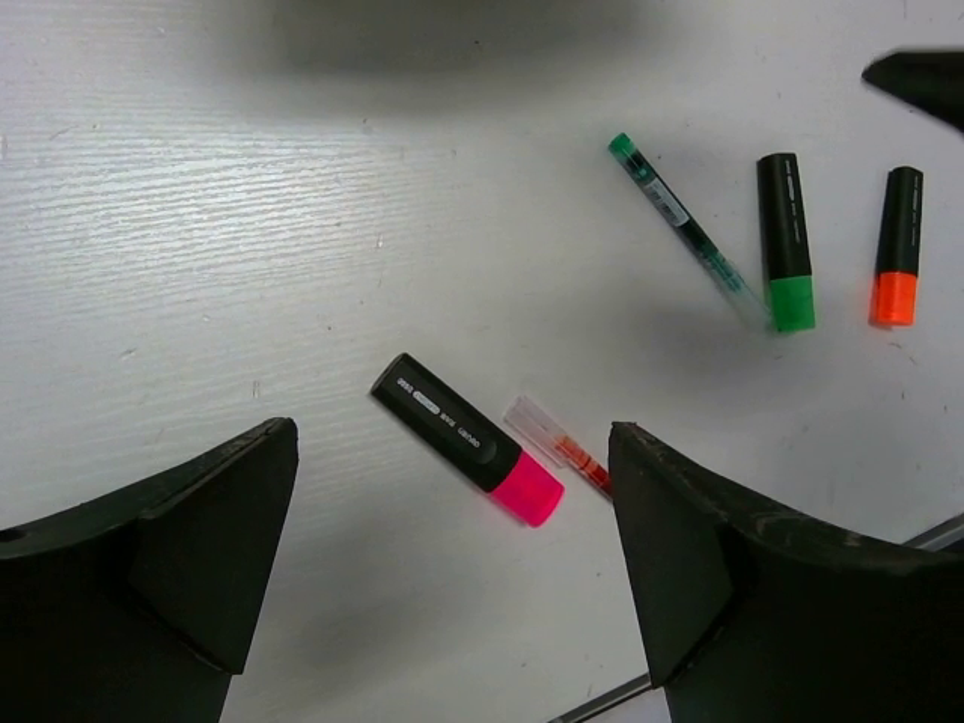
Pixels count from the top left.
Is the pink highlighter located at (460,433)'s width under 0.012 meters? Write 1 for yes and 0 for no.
0
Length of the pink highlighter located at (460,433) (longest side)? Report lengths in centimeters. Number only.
10.6
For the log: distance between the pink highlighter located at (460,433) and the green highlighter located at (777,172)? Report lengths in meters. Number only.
0.245
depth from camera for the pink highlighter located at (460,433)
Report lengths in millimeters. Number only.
266
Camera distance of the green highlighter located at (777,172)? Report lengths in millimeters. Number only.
342
